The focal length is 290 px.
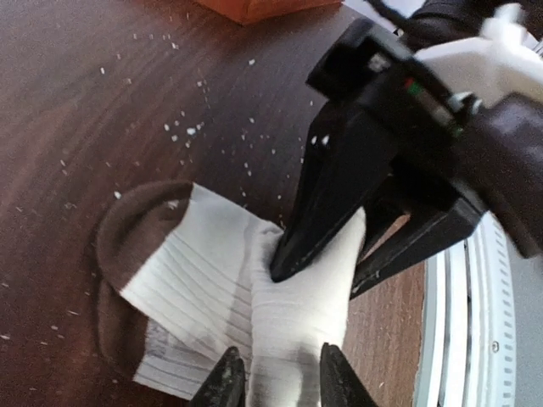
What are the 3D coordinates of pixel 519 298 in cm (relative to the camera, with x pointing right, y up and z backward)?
(25.3, -9.1, -21.8)

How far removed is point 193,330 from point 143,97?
147mm

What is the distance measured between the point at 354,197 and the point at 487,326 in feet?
0.65

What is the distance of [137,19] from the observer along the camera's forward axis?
0.20 meters

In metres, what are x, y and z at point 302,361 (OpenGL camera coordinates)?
(0.008, -0.055, -0.094)

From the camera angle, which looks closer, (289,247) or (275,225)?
(289,247)

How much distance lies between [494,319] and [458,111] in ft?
0.68

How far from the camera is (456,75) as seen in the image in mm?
66

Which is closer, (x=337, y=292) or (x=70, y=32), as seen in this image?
(x=337, y=292)

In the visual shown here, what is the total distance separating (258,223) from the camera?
5.88 inches

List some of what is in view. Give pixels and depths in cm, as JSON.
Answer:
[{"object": "thick ridge", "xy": [297, 339], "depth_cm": 9.8}]

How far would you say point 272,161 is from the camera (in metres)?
0.18

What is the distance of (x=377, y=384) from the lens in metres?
0.13

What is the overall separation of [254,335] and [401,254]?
0.07 metres

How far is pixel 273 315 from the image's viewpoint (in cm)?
10.6

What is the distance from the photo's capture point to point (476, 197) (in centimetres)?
9.0

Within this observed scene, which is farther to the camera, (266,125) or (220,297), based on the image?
(266,125)

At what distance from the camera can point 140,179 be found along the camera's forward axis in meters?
0.14
